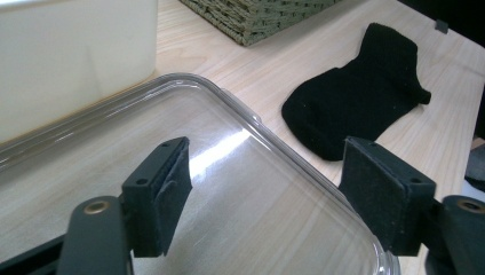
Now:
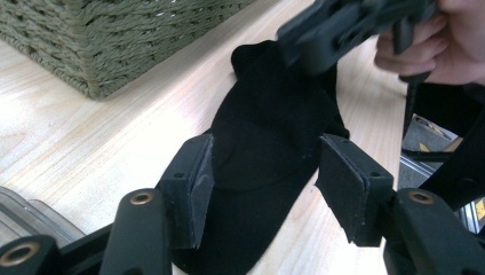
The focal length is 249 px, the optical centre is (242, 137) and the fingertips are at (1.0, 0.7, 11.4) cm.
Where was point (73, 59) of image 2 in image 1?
[242, 13]
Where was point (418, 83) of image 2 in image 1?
out of view
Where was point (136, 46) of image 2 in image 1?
[274, 13]
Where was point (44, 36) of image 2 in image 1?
out of view
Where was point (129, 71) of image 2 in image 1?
[266, 30]
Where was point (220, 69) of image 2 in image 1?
[319, 44]
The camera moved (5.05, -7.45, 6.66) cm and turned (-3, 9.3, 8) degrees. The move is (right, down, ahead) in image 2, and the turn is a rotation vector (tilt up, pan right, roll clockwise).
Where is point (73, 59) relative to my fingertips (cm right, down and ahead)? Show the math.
Same point in image 1: (242, 13)
Lens distortion: small
With the camera's turn undone = (242, 13) rotated by (3, -9.3, -8) degrees = (182, -2)
Parallax in x = 182 - 73 = 109 px
Pixels from centre = 182 - 242 = -60 px
Depth = (focal length * move right - pixels from centre * move ahead) / parallax = (249 * 5.05 - (-60) * 6.66) / 109 = (1257.45 - (-399.6)) / 109 = 1657.05 / 109 = 15.2 cm
Right of the camera ~ -10.4 cm
Down from the camera ~ -4.9 cm
From the fingertips = (right, down, depth) - fingertips = (-10.4, -4.9, 15.2) - (1.0, 0.7, 11.4) = (-11.4, -5.6, 3.8) cm
If I closed now, would that point be between the fingertips? no
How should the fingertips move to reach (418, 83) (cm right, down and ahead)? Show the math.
Same point in image 1: out of view, so can't triangulate
Estimated depth ~ 21.2 cm
Right of the camera ~ 15.1 cm
Down from the camera ~ -4.7 cm
From the fingertips = (right, down, depth) - fingertips = (15.1, -4.7, 21.2) - (1.0, 0.7, 11.4) = (14.1, -5.4, 9.8) cm
If I closed now, would that point be between the fingertips? no
